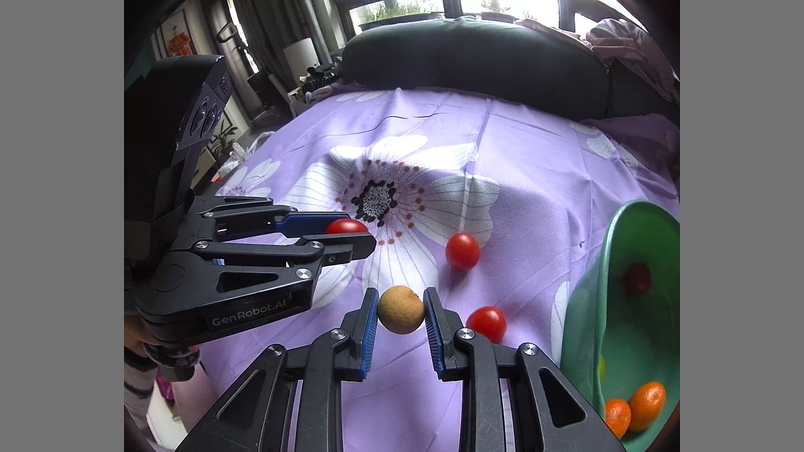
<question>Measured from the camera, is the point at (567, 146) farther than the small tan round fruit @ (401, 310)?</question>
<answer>Yes.</answer>
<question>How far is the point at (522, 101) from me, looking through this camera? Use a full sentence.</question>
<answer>The camera sees the point at (522, 101) at a depth of 346 millimeters.</answer>
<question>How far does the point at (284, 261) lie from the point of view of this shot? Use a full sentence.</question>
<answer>The camera's distance to the point at (284, 261) comes out to 88 millimeters.</answer>
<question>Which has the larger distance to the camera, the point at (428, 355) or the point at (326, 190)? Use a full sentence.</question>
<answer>From the camera's viewpoint, the farther of the point at (428, 355) and the point at (326, 190) is the point at (326, 190).</answer>
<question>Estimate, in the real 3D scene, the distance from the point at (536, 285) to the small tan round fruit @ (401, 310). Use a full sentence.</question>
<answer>The segment joining the point at (536, 285) and the small tan round fruit @ (401, 310) has a length of 97 millimeters.</answer>
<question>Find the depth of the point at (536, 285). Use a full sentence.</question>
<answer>The camera's distance to the point at (536, 285) comes out to 126 millimeters.</answer>
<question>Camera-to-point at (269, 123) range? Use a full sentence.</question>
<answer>The point at (269, 123) has a depth from the camera of 1627 millimeters.</answer>
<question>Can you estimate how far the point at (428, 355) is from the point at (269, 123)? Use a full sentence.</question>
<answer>The point at (269, 123) and the point at (428, 355) are 2358 millimeters apart.</answer>
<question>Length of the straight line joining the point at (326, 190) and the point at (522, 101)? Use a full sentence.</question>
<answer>The distance from the point at (326, 190) to the point at (522, 101) is 448 millimeters.</answer>
